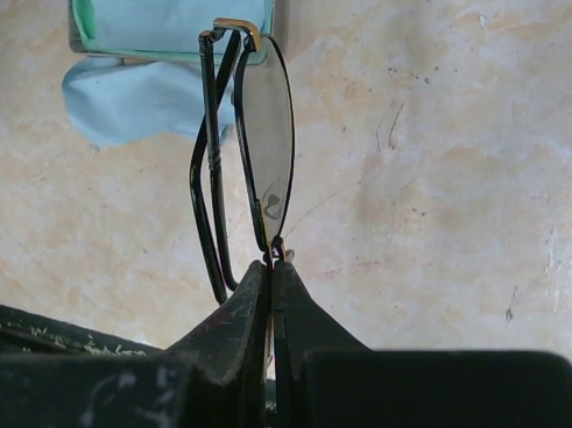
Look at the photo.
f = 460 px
In the actual world, the surface at [89, 120] is how far from the surface at [0, 328]? Roughly is fine.
Around 29 centimeters.

What is the distance between the surface at [153, 182] and the surface at [333, 341], measured point to point? Roughly is fine.
Around 29 centimeters.

The surface at [0, 328] further away than the surface at [89, 120]?
Yes.

which one is more distant the surface at [153, 182] or the surface at [520, 154]
The surface at [153, 182].

Camera-wise, the surface at [333, 341] or the surface at [529, 50], which is closer?
The surface at [333, 341].

How far does the camera sit from the surface at [501, 155]? Roughly is fine.
Around 24 centimeters.

